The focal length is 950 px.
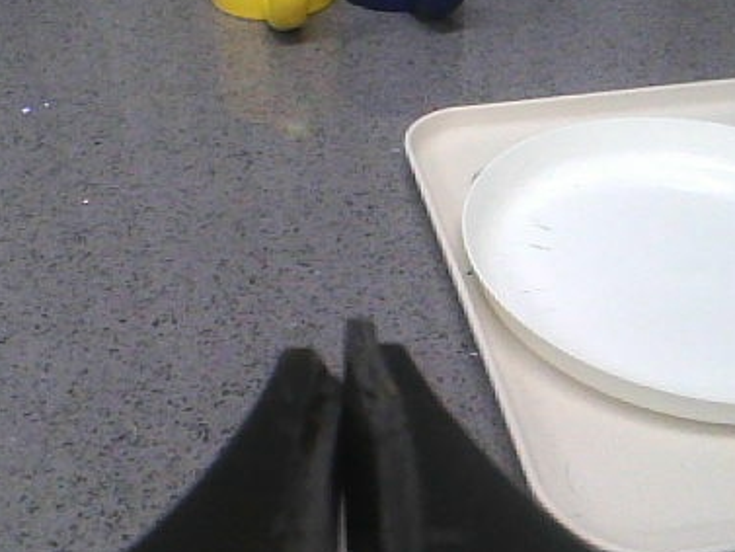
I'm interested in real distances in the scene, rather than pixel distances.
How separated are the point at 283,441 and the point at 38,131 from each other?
1.480 feet

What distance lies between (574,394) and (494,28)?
314 millimetres

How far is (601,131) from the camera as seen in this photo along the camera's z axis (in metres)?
0.470

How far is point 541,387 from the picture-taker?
354mm

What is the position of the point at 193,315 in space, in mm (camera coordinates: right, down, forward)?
(-70, 16, 388)

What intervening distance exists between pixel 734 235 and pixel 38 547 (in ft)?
0.993

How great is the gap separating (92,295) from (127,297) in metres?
0.015

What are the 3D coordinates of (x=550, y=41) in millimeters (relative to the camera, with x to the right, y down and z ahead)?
(112, -143, 578)

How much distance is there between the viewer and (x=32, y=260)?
41.8 centimetres

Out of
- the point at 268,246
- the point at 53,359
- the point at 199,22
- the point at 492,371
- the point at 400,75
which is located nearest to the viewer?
the point at 492,371

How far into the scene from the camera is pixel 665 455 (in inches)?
12.99

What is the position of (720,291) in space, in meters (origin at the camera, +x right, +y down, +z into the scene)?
(0.141, 0.006, 0.392)

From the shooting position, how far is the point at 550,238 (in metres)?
0.422

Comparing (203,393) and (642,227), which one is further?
(642,227)

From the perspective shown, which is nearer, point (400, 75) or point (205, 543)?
point (205, 543)

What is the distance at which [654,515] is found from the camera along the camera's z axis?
312 mm

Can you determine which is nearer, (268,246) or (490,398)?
(490,398)

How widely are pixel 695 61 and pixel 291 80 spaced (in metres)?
0.234

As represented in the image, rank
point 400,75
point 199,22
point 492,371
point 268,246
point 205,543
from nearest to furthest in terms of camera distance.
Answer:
point 205,543 → point 492,371 → point 268,246 → point 400,75 → point 199,22

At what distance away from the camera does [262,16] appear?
605mm

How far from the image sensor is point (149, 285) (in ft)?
1.321

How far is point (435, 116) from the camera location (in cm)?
48.3

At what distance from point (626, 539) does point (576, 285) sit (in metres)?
0.118
